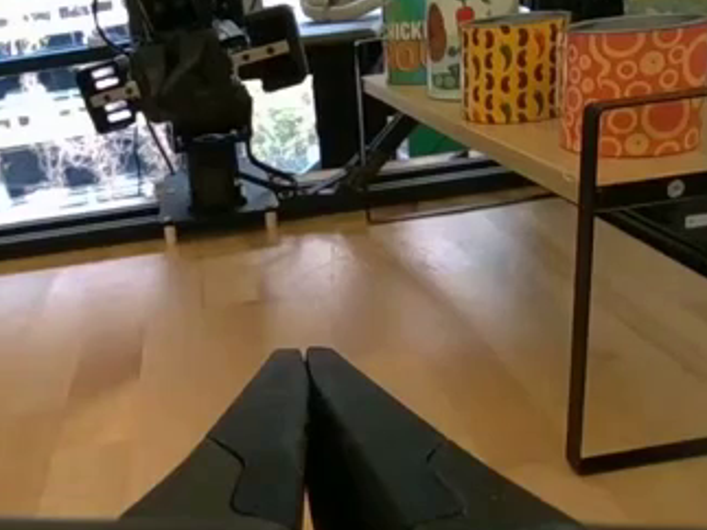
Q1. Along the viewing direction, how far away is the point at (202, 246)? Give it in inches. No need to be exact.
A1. About 28 inches.

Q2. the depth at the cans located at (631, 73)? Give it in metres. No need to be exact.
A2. About 0.34 metres.

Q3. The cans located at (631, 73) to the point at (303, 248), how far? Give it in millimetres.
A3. About 391 millimetres.

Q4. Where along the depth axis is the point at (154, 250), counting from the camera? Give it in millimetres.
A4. About 707 millimetres.

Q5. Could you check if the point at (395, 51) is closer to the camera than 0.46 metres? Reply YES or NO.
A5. NO.

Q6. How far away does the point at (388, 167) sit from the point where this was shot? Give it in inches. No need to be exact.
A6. About 33 inches.

